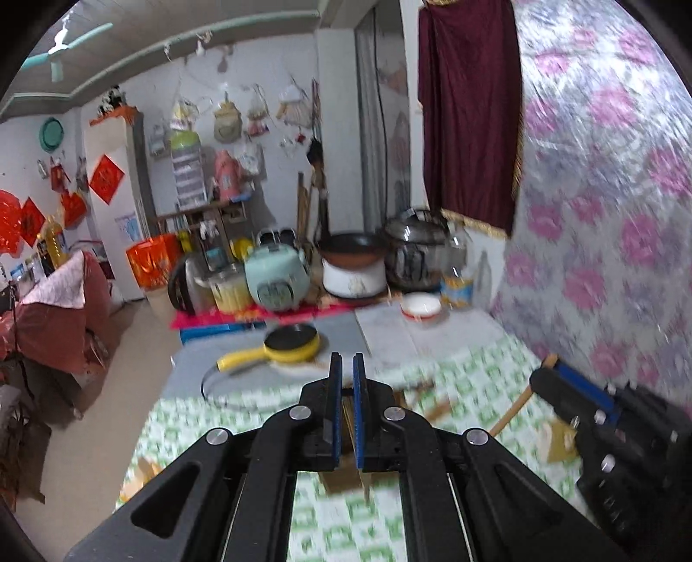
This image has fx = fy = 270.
Does point column 168, row 458 lie farther from the camera than point column 272, row 208? no
How much more distant from the viewpoint is point column 197, row 196 than point column 494, row 311? 91.0 cm
i need the depth for point column 507, row 220 61.5 cm
Guess how far point column 337, row 196 is from the lens. 215.1 cm
Estimate the true distance between point column 494, row 311 and point column 337, row 196. 172.6 cm
Depth reading at point column 199, row 278? 85.1 cm
